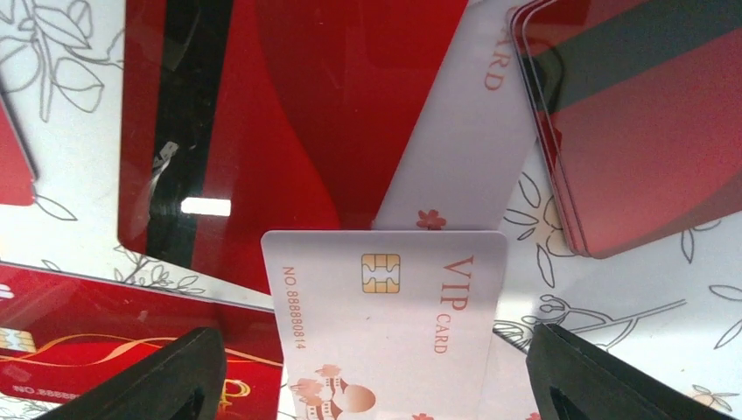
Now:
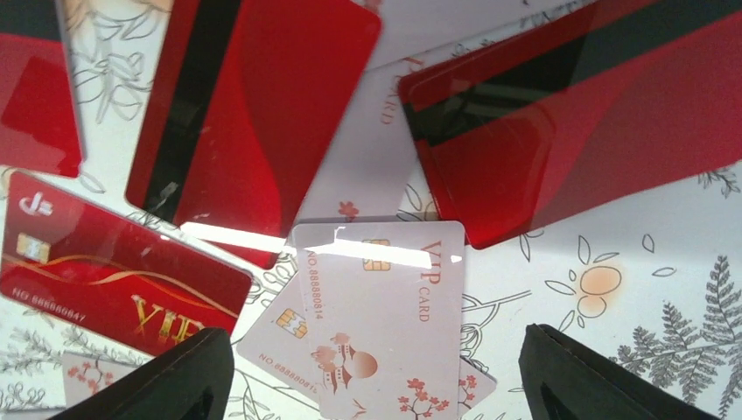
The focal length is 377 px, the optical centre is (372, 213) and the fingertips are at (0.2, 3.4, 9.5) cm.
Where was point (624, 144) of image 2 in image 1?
out of view
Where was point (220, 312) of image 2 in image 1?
[259, 364]
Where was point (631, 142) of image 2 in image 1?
out of view
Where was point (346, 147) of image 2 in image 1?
[431, 130]
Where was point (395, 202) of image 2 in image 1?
[500, 203]
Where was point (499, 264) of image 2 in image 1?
[644, 270]
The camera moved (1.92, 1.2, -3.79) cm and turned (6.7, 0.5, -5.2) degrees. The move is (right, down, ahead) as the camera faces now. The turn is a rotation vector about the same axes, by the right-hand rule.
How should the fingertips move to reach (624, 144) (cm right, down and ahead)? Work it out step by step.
Match in image 1: out of view, so can't triangulate
Depth by eye ~ 10.5 cm
Right of the camera = (x - centre x) * depth / focal length = (624 - 372) * 10.5 / 377 = 7.0 cm
Down from the camera = (y - centre y) * depth / focal length = (144 - 213) * 10.5 / 377 = -1.9 cm
From the fingertips = (right, down, depth) - fingertips = (7.0, -1.9, 10.5) - (0.2, 3.4, 9.5) = (6.8, -5.3, 1.0) cm
Between the fingers? no
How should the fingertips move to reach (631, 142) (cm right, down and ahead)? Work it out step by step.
Match in image 1: out of view, so can't triangulate
Depth by eye ~ 10.5 cm
Right of the camera = (x - centre x) * depth / focal length = (631 - 372) * 10.5 / 377 = 7.2 cm
Down from the camera = (y - centre y) * depth / focal length = (142 - 213) * 10.5 / 377 = -2.0 cm
From the fingertips = (right, down, depth) - fingertips = (7.2, -2.0, 10.5) - (0.2, 3.4, 9.5) = (7.0, -5.4, 1.0) cm
Between the fingers? no
